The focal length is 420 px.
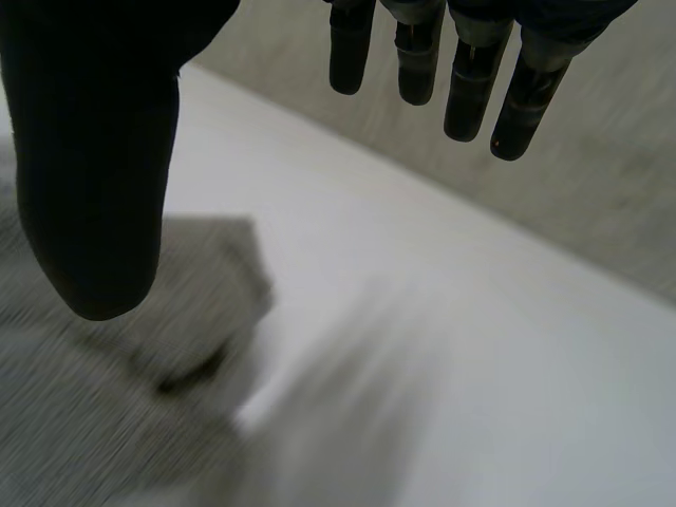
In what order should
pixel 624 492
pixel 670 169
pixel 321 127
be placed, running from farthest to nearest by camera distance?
1. pixel 321 127
2. pixel 670 169
3. pixel 624 492

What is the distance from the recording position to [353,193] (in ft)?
2.013

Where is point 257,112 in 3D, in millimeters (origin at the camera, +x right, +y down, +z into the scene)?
(-137, -244, 737)

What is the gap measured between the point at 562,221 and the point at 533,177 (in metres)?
0.080

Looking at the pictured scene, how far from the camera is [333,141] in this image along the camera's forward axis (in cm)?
73.0

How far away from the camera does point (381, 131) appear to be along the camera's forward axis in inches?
28.78

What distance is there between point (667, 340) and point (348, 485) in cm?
48.3

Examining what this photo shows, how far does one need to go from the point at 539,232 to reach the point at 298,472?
1.699 ft

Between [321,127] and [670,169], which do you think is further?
[321,127]

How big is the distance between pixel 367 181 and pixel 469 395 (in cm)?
34.9

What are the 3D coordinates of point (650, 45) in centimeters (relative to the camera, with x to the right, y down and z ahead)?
(39.1, -25.3, 51.1)

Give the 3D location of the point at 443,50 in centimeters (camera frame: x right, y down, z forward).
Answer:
(16.6, -30.5, 63.0)

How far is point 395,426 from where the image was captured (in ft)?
1.314

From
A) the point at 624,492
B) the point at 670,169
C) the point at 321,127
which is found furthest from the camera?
the point at 321,127

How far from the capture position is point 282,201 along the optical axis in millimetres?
555

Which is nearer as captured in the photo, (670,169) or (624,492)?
(624,492)

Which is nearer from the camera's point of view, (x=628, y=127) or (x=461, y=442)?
(x=461, y=442)

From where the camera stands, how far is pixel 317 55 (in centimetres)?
73.6

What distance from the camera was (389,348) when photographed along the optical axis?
455 mm

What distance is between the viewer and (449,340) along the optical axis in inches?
18.93

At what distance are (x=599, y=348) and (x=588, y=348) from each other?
1.6 centimetres

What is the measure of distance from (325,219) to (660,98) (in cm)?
45.4

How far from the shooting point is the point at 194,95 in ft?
2.385
